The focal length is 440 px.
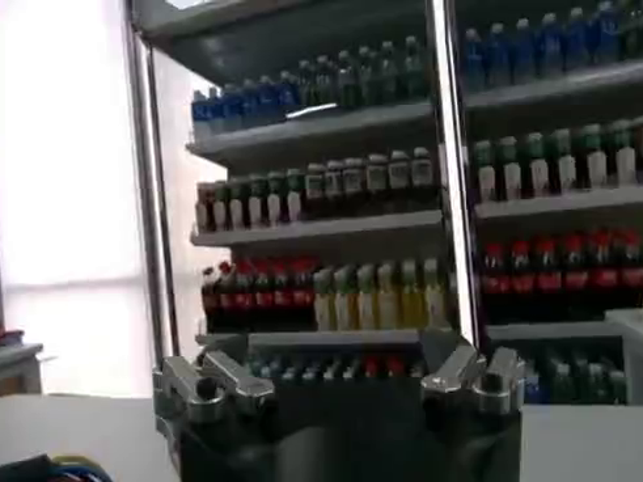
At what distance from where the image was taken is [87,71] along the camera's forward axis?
2.50 meters

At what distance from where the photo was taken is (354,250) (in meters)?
1.73

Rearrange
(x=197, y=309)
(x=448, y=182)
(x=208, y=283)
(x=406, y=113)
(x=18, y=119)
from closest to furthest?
(x=448, y=182) < (x=406, y=113) < (x=208, y=283) < (x=197, y=309) < (x=18, y=119)

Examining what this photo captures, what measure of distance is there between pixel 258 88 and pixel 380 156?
1.704ft

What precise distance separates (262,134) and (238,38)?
35.2 cm

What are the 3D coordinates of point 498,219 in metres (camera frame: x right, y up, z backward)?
(0.612, 0.074, -1.496)

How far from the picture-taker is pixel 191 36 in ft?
4.90

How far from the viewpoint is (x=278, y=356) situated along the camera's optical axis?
1631 millimetres

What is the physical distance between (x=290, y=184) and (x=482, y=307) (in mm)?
745

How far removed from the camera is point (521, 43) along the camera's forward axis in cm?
130.9

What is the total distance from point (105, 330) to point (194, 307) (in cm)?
64.7

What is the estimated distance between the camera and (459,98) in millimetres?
1209

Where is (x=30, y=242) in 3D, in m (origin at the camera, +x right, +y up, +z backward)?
(-1.799, -0.013, -2.674)

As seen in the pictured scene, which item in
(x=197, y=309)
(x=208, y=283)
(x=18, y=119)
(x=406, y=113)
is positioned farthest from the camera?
(x=18, y=119)

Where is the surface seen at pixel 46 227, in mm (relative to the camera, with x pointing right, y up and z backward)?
(-1672, 83, -2631)

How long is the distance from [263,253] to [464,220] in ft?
3.02

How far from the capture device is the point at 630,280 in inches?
45.97

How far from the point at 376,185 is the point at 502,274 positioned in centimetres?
47.3

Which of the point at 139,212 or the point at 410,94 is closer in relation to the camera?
the point at 410,94

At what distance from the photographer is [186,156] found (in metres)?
2.26

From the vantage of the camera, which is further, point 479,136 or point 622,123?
point 479,136

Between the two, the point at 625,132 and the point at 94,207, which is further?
the point at 94,207

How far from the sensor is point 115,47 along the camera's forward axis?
7.950 feet
